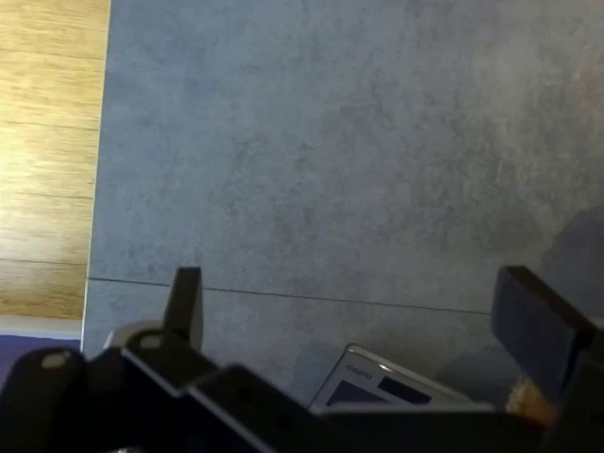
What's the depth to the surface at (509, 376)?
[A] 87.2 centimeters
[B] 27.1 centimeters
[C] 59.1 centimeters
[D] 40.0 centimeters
D
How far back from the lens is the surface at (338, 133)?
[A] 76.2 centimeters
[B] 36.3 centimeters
B
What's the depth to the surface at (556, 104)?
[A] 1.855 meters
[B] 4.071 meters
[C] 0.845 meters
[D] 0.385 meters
D
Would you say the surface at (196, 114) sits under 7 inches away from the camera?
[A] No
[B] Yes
A
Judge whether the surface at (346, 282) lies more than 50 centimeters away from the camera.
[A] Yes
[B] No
B
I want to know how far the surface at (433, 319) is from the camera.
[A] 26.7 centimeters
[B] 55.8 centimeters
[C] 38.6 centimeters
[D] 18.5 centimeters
C
